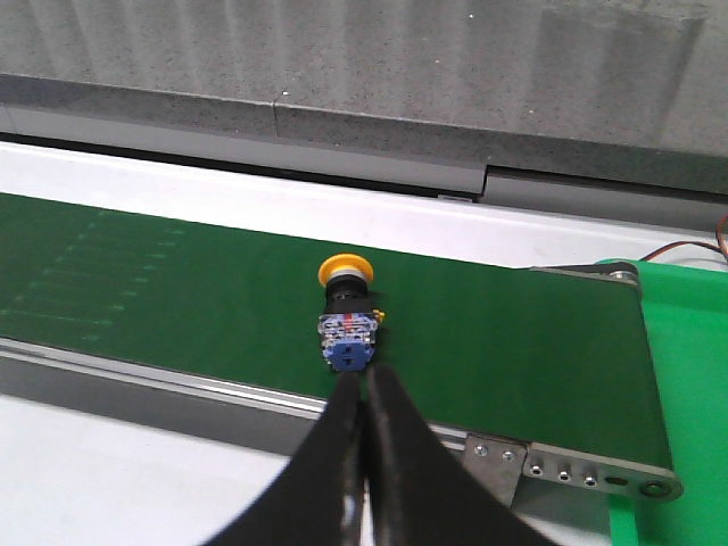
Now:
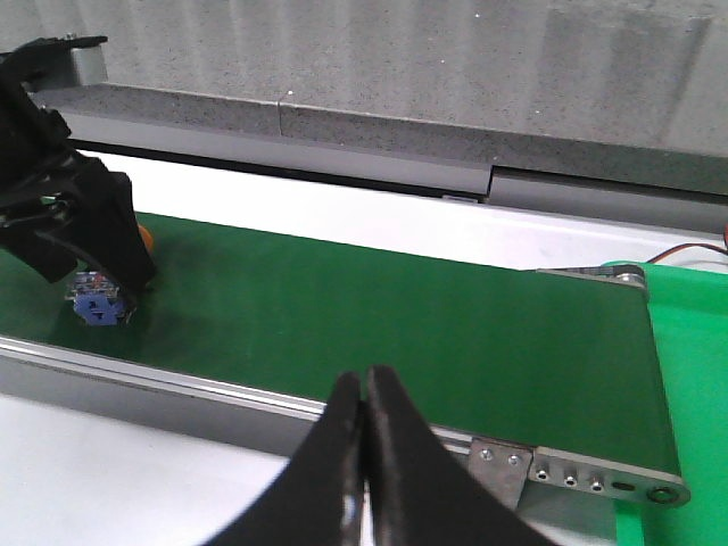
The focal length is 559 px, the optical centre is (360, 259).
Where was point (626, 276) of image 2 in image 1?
[619, 274]
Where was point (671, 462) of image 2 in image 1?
[663, 457]
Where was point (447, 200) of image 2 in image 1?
[442, 200]
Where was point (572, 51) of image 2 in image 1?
[566, 51]
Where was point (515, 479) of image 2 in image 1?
[510, 475]
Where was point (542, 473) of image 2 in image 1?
[535, 469]
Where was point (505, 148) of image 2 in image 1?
[499, 147]
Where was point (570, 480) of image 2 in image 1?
[564, 475]
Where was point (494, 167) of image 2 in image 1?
[488, 167]
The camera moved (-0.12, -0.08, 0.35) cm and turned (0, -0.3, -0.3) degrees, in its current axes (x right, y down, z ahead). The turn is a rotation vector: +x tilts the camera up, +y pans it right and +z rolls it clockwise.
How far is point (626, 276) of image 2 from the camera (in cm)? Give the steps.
In image 1: (619, 274)
Lens distortion: small
With the camera's turn undone = (619, 274) rotated by (0, 0.3, 0.3) degrees = (622, 275)
Disparity in x = 622 - 626 = -4 px, too small to triangulate
Depth by eye ≈ 42.0 cm
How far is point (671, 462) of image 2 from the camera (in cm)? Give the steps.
In image 1: (663, 457)
Lens distortion: small
With the camera's turn undone = (663, 457) rotated by (0, 0.3, 0.3) degrees = (666, 459)
Disparity in x = 666 - 671 = -5 px, too small to triangulate
Depth by eye ≈ 30.5 cm
